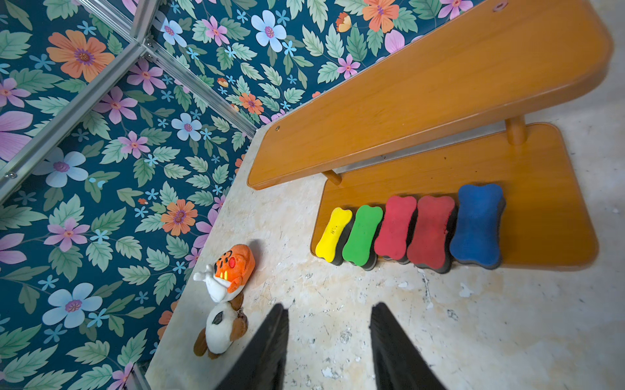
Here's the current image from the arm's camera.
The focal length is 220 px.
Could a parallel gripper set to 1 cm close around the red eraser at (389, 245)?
no
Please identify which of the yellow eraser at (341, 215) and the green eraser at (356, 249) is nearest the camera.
the green eraser
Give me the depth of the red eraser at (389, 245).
23.8 cm
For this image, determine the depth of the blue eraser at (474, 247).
18.9 cm
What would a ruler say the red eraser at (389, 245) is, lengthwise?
6.7 cm
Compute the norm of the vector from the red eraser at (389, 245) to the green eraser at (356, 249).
4.1 cm
